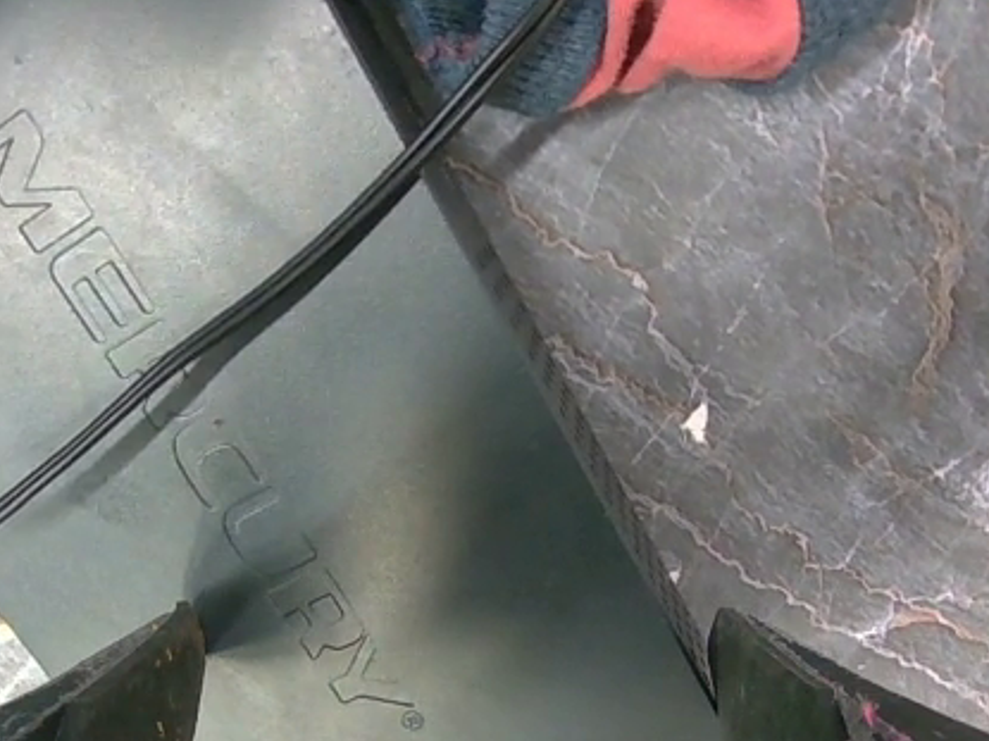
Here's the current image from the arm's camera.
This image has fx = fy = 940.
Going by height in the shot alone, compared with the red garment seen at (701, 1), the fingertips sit lower.
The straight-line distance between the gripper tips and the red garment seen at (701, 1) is 9.5 cm.
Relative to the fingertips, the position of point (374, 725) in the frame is lower.
